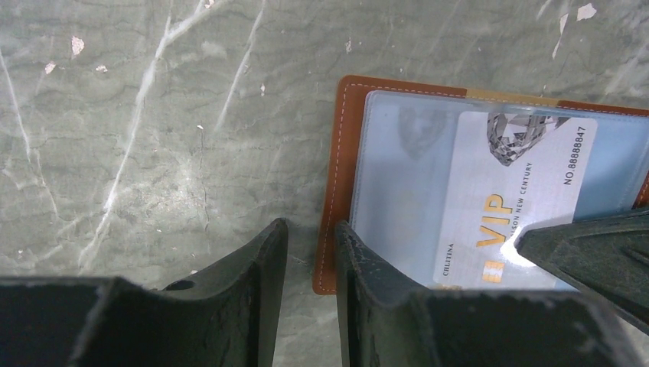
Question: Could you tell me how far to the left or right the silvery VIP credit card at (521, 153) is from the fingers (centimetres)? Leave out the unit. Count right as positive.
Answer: +9.4

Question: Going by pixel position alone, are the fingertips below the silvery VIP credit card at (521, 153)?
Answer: yes

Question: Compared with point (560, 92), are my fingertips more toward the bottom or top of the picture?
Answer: bottom

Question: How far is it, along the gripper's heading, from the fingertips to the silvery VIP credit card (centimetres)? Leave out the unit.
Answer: 2.4

